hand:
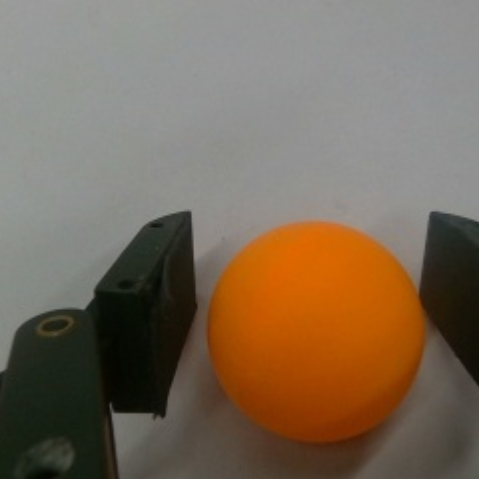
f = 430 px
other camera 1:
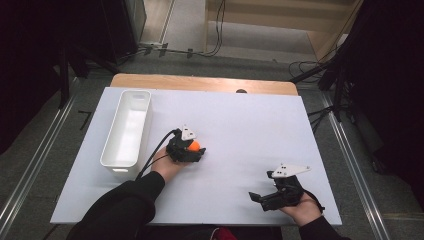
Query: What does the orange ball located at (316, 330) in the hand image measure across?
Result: 3.8 cm
